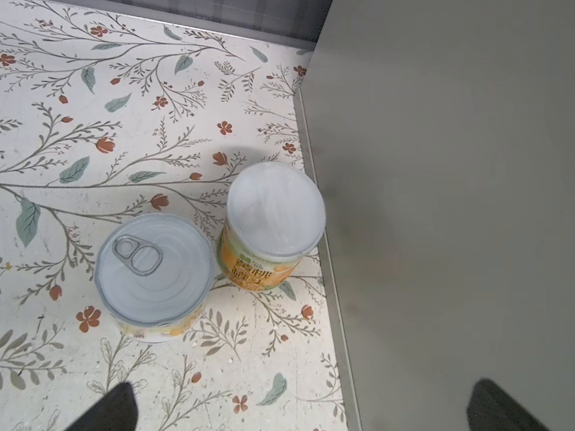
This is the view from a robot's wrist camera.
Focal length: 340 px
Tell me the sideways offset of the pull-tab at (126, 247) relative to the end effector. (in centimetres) 11.7 centimetres to the left
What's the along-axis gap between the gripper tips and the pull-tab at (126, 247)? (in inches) ~5.3 inches
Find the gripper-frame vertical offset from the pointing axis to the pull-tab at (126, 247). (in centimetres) 3.8 centimetres down
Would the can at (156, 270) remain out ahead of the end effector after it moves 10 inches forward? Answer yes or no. No
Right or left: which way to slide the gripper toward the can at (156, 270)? Left
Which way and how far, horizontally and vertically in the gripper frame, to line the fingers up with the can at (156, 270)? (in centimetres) 9.6 centimetres to the left / 5.1 centimetres down
